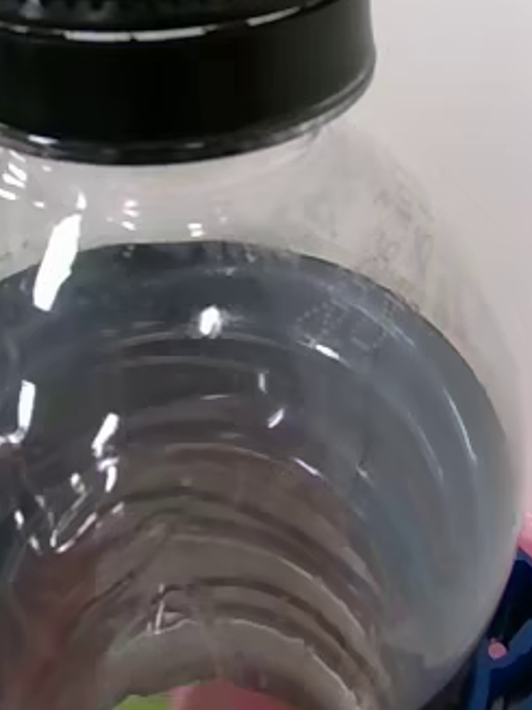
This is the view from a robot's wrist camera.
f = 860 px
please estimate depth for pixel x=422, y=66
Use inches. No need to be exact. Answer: 11 in.
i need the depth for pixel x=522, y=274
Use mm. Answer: 306 mm.
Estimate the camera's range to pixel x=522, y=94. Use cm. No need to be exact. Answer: 27 cm.
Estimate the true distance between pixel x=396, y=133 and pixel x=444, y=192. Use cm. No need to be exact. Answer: 3 cm.
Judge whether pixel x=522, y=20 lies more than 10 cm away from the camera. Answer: Yep.
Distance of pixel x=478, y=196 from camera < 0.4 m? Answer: Yep.
